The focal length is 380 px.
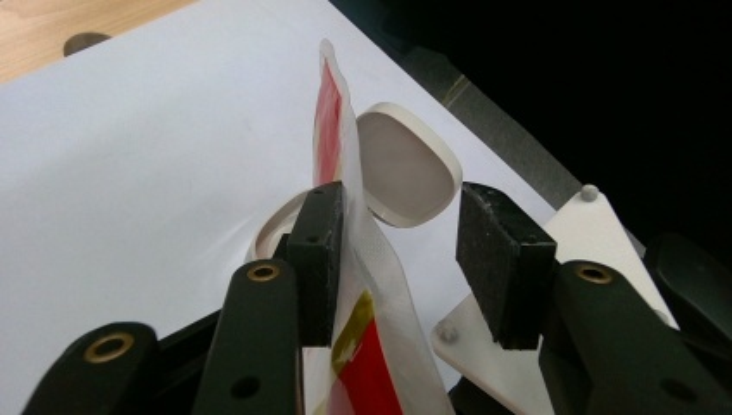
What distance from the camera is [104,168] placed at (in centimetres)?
30.0

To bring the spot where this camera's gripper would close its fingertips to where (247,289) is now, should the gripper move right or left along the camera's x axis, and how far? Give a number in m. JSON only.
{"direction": "left", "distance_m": 0.031}

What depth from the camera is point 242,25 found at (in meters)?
0.40

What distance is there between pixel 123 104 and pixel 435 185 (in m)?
0.29

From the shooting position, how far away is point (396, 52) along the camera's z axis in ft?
4.06

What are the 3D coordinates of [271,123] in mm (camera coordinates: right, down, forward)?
(-94, -84, 373)

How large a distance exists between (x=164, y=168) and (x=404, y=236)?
22.9 cm

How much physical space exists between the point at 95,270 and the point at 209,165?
0.12 m

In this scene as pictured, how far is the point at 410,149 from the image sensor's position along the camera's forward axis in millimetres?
205

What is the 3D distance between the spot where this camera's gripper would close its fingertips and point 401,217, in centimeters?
13.5

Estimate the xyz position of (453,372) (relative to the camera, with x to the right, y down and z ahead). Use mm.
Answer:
(81, 153, 347)

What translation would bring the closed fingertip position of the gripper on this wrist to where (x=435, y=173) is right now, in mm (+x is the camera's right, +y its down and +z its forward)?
(29, -21, 96)

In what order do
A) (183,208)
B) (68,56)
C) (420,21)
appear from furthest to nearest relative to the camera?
(420,21) > (68,56) > (183,208)

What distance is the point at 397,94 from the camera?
1.478ft

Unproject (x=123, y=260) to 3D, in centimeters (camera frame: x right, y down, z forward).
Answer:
(-18.3, 4.0, 28.1)

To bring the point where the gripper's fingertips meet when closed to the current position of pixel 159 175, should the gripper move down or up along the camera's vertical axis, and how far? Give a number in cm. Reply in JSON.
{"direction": "up", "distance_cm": 2.9}

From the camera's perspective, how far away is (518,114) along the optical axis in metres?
1.25

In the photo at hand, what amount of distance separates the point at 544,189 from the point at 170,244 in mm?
1247

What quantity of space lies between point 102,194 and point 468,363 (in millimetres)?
300

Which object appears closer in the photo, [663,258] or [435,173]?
[435,173]

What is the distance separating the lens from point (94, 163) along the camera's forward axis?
0.30 meters

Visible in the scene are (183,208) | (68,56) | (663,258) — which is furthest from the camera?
(663,258)

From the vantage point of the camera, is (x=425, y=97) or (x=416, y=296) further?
(x=425, y=97)

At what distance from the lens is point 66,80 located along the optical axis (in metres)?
0.31

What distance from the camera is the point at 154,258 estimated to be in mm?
289

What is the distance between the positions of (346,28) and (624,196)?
1.14 meters

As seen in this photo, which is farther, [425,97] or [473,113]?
[473,113]
